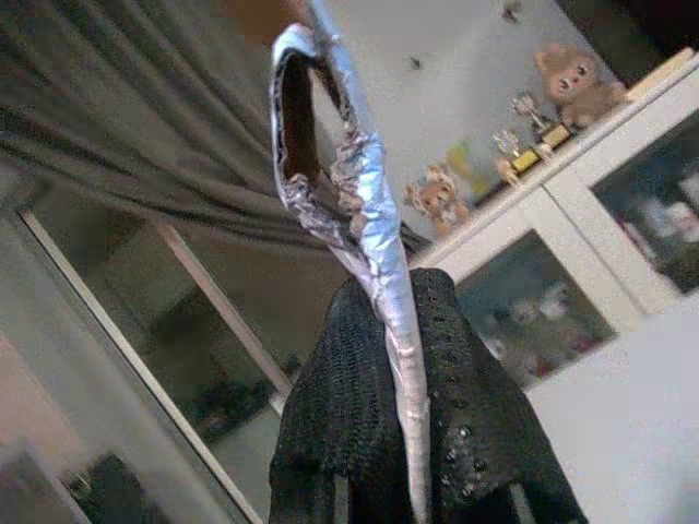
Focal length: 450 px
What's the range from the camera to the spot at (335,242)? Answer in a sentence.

From the viewpoint of this photo, the spot at (335,242) is 7.5 centimeters away.

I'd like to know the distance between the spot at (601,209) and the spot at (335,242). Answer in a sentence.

The spot at (601,209) and the spot at (335,242) are 91.0 centimeters apart.

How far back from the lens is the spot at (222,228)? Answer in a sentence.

The distance between the camera and the spot at (222,228) comes out to 128.0 centimeters.

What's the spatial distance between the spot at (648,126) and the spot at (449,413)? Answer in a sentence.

Measured point to point, the spot at (648,126) and the spot at (449,413) are 95.5 centimeters apart.

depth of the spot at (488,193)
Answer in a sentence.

In this image, the depth of the spot at (488,193) is roughly 110.5 centimeters.

